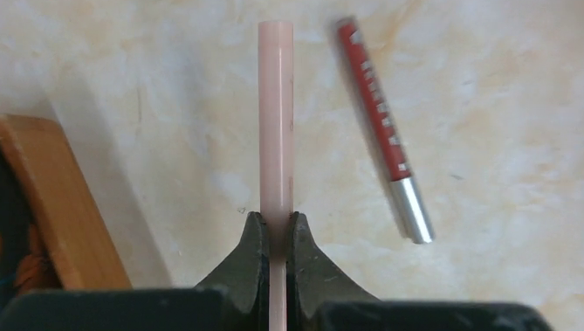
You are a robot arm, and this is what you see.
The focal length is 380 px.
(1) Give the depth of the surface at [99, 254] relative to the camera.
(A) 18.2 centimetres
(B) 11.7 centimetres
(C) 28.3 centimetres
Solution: A
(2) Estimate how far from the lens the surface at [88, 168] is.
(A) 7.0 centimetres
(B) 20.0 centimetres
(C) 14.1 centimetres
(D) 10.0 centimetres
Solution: B
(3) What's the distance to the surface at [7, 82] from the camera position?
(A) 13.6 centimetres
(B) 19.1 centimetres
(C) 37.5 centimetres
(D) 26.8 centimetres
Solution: B
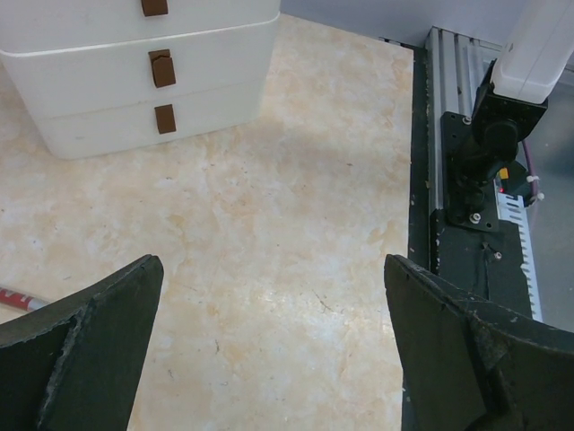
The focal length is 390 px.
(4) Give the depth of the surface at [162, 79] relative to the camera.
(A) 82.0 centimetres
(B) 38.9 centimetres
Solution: B
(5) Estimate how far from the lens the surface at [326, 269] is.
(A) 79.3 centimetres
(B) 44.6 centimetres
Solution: B
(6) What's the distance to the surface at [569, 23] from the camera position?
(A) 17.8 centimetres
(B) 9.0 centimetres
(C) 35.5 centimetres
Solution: C
